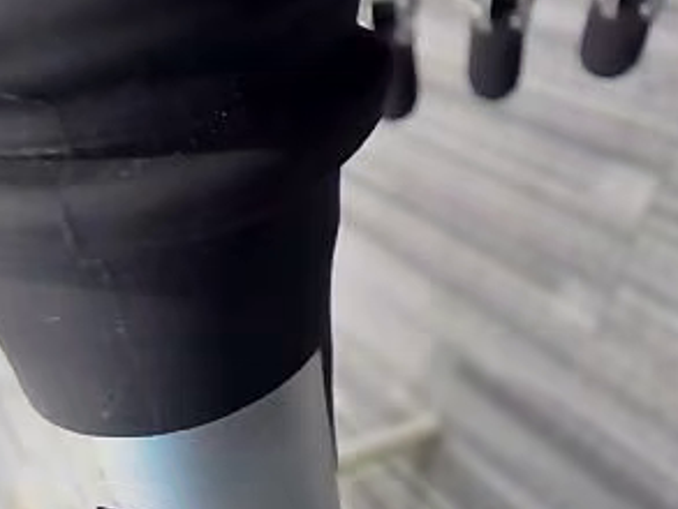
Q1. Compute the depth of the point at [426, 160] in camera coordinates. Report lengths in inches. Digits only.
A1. 29.2

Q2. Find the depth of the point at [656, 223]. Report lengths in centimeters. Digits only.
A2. 55.5

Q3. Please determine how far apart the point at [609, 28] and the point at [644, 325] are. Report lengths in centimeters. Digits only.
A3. 49.0

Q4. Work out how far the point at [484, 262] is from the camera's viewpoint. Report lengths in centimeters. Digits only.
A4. 69.4

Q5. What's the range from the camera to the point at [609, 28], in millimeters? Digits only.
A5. 137

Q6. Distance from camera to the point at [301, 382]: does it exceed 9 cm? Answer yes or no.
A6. no

